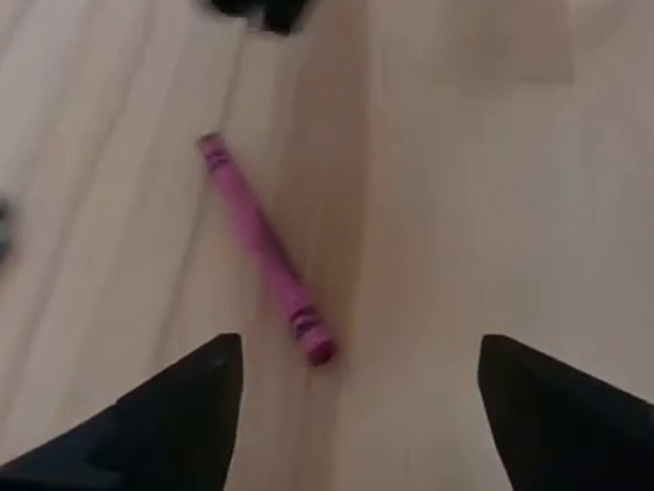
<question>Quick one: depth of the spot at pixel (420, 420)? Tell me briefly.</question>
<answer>The distance between the lens and the spot at pixel (420, 420) is 13.8 centimeters.</answer>
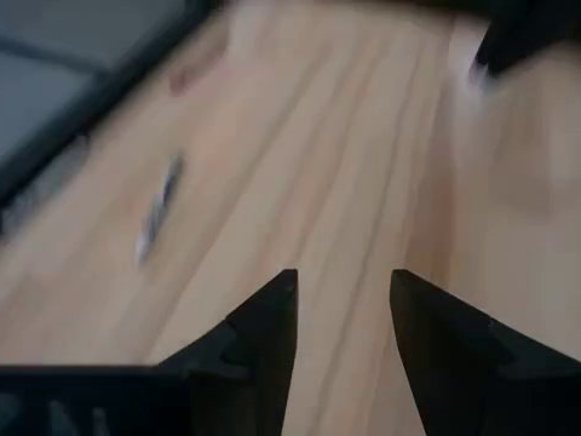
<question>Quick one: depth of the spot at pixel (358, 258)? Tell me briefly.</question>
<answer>The distance between the lens and the spot at pixel (358, 258) is 23.6 centimeters.</answer>
